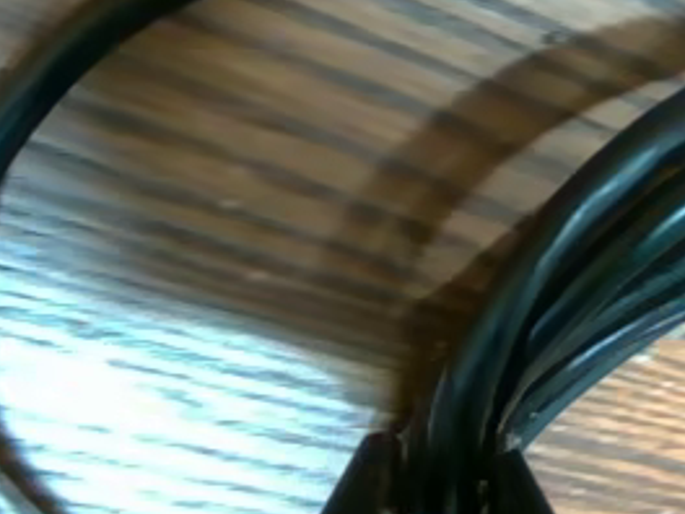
Quick one: depth of pixel x=289, y=245? Measure in centimeters.
Answer: about 10 centimeters
What's the camera's distance to pixel x=582, y=120? Measure in centimeters.
Answer: about 9 centimeters
How far back from the lens is pixel x=483, y=318? Measure in centimeters.
Answer: about 9 centimeters
Can you tell how far pixel x=182, y=447 is from the camera? Measure in centimeters.
Answer: about 11 centimeters
What's the range from the camera to pixel x=320, y=232? Measure in centimeters.
Answer: about 10 centimeters
